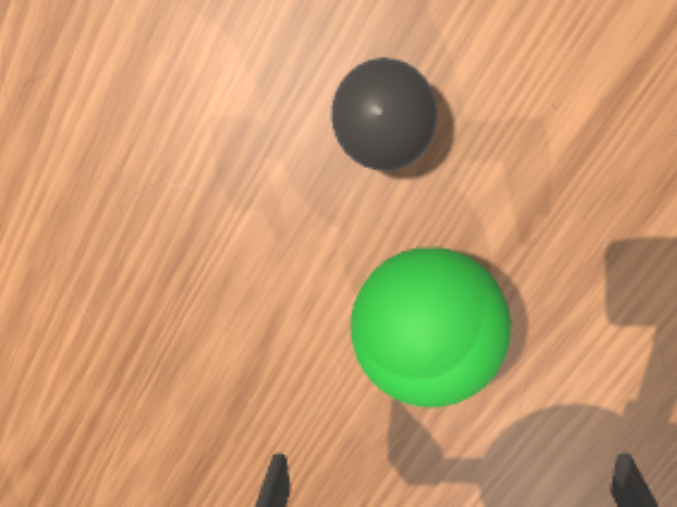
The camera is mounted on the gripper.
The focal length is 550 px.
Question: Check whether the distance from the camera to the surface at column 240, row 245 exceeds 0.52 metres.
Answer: no

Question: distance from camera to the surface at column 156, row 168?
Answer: 0.271 metres

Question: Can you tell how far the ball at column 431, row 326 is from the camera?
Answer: 0.193 metres

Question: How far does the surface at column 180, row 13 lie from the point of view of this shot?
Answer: 0.258 metres

